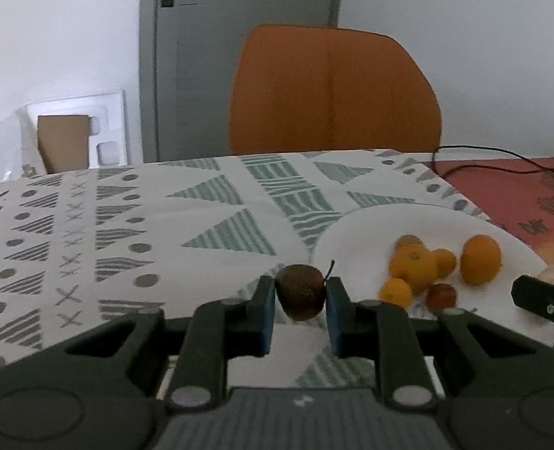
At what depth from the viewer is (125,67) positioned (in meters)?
1.369

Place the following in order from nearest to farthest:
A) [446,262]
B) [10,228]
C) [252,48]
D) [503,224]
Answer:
[446,262], [10,228], [503,224], [252,48]

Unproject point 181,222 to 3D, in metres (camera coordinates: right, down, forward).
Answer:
(-0.087, -0.001, 0.338)

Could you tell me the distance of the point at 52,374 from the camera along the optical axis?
6.2 cm

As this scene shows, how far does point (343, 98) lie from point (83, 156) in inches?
46.84

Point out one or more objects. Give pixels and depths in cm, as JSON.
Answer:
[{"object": "tablecloth", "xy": [103, 244], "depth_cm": 30.1}, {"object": "small brown fruit", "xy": [301, 292], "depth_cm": 13.8}]

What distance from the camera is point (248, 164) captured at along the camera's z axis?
17.90 inches

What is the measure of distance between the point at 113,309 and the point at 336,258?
0.535 feet

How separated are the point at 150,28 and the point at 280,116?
39.79 inches

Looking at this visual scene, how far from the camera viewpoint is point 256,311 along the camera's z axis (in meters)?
0.109

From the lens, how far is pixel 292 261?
30.5cm

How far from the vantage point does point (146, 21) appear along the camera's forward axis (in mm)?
1279

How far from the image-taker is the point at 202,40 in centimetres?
140.3

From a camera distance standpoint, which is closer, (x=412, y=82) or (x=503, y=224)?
(x=503, y=224)

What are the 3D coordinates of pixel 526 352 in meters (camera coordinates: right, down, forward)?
(0.056, 0.030, 0.069)

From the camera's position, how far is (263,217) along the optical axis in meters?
0.352

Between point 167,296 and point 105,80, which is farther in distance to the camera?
point 105,80

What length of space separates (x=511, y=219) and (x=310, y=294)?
0.383m
